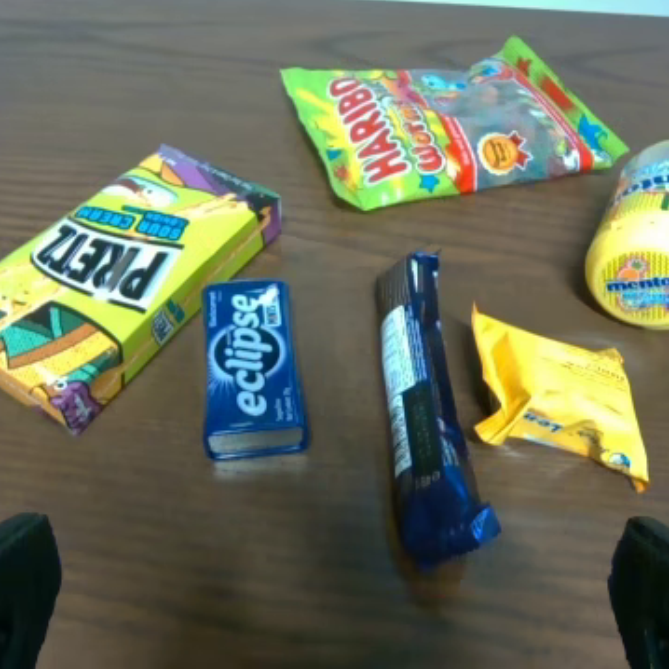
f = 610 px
Pulling the yellow packet located at column 561, row 394 to centre it in the picture: is the leading edge its right or left side?
left

If a tool must reach the yellow packet located at column 561, row 394 from the side not facing the gum pack, is that left or right, from the camera's view?
right

If the blue bar and the gum pack are sorted by x with reverse=True, which ends up last, the blue bar or the gum pack?
the gum pack

